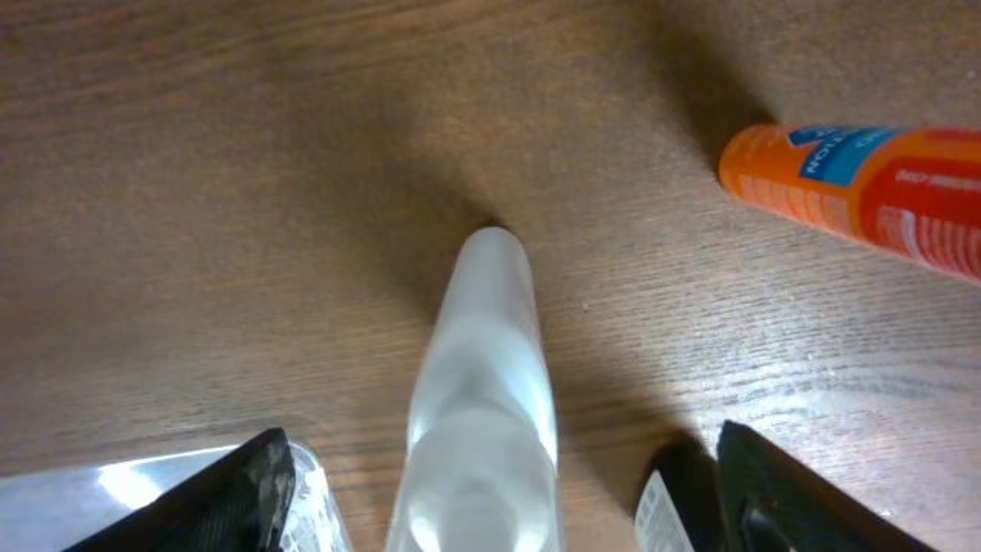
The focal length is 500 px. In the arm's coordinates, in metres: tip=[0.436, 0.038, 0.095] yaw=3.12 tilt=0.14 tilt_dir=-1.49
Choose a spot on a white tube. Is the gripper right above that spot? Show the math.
White tube: at (489, 414)
Where the gripper would land: (484, 457)
Error right in the picture ≈ 0.001 m
Error up in the picture ≈ 0.009 m
Picture right, in the arm's axes = (cos(yaw), sin(yaw)) = (cos(3.12), sin(3.12)) = (-1.000, 0.022)
Picture up, in the arm's axes = (-sin(yaw), cos(yaw)) = (-0.022, -1.000)
Move = error right * picture right + error up * picture up = 0.001 * (-1.000, 0.022) + 0.009 * (-0.022, -1.000) = (-0.001, -0.009) m
Target = tip + move = (0.436, 0.038) + (-0.001, -0.009) = (0.435, 0.029) m
Distance to move = sqrt((-0.001)^2 + (-0.009)^2) = 0.009 m
Lined up (within 0.02 m)? 0.009 < 0.02, so yes
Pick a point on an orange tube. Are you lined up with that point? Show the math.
Orange tube: at (866, 175)
Where the gripper would land: (484, 457)
Error right in the picture ≈ 0.083 m
Error up in the picture ≈ 0.052 m
Picture right, in the arm's axes = (cos(yaw), sin(yaw)) = (cos(3.12), sin(3.12)) = (-1.000, 0.022)
Picture up, in the arm's axes = (-sin(yaw), cos(yaw)) = (-0.022, -1.000)
Move = error right * picture right + error up * picture up = 0.083 * (-1.000, 0.022) + 0.052 * (-0.022, -1.000) = (-0.084, -0.050) m
Target = tip + move = (0.436, 0.038) + (-0.084, -0.050) = (0.352, -0.012) m
Distance to move = sqrt((-0.084)^2 + (-0.050)^2) = 0.098 m
Lined up (within 0.02 m)? 0.098 >= 0.02, so no
